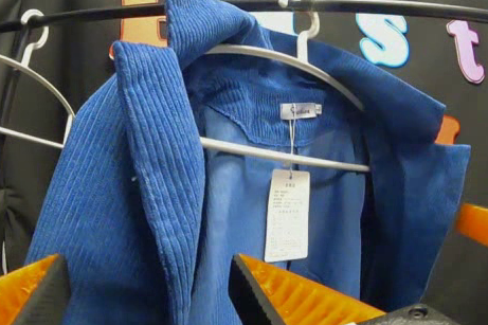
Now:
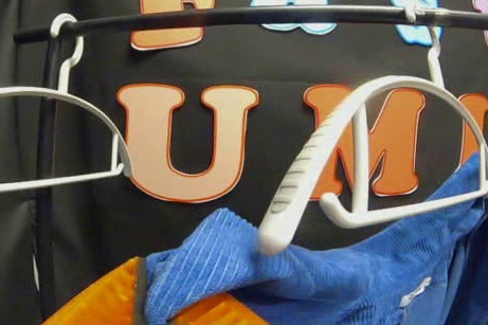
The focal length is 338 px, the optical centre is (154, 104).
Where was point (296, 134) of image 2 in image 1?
hidden
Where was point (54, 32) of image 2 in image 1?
[23, 21]
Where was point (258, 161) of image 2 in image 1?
hidden
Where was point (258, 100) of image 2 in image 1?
hidden
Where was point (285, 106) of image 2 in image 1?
hidden
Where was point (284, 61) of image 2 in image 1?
hidden
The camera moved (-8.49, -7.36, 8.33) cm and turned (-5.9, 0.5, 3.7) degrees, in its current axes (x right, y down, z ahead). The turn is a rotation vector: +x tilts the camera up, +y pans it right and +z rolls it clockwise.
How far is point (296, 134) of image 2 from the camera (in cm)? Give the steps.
Match in image 1: hidden, so can't triangulate
Estimated depth ≈ 73.2 cm
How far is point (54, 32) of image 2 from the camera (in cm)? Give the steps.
Match in image 1: (23, 21)
Lens distortion: too large to triangulate
Estimated depth ≈ 31.1 cm
